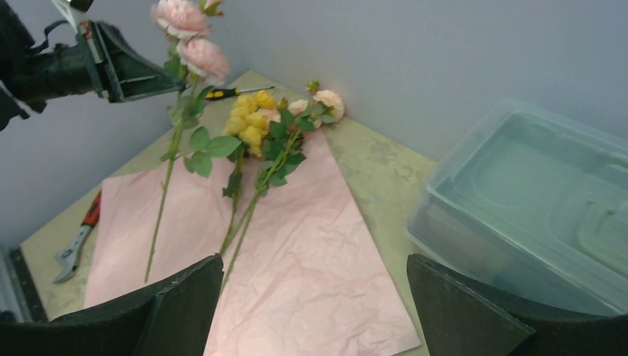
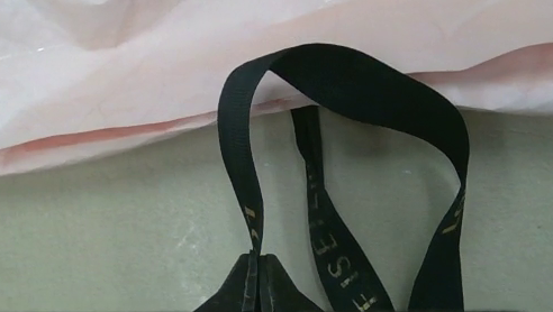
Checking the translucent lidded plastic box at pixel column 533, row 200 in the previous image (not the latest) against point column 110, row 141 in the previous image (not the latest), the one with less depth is the translucent lidded plastic box at pixel column 533, row 200 in the previous image (not the latest).
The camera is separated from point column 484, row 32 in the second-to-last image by 15.8 inches.
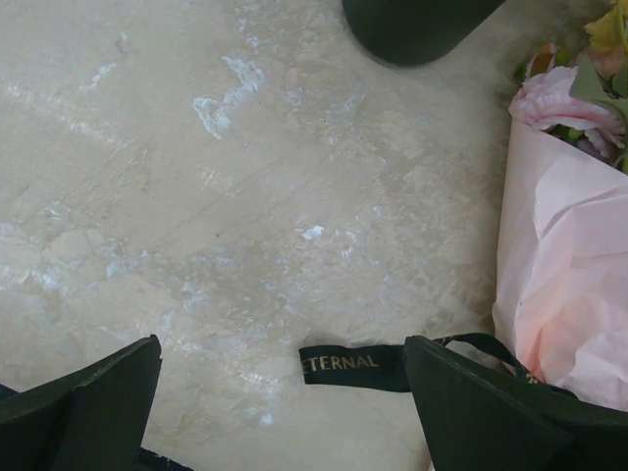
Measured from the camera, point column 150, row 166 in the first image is 30.9 inches away.
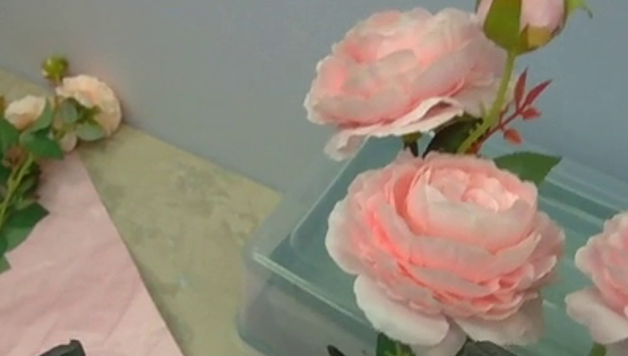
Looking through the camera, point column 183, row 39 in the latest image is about 25.5 inches away.
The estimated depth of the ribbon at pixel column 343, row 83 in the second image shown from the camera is 6.4 inches.
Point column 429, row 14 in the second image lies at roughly 6.3 inches from the camera.
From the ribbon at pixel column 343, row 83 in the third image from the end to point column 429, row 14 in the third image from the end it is 1.4 inches.
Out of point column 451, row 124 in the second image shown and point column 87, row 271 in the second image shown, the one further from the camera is point column 87, row 271 in the second image shown.
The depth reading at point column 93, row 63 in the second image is 7.3 inches.
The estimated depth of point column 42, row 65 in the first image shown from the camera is 15.7 inches.
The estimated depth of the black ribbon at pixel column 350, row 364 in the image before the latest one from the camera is 12.4 inches.
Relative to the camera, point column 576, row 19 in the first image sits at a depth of 12.8 inches.
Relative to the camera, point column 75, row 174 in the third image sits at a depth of 11.5 inches.
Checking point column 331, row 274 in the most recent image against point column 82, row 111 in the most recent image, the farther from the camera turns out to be point column 82, row 111 in the most recent image.
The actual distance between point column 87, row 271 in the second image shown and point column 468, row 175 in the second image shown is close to 6.8 inches.
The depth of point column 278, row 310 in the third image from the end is 3.7 inches.
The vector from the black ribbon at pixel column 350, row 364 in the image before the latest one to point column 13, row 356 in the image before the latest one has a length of 9.7 inches.
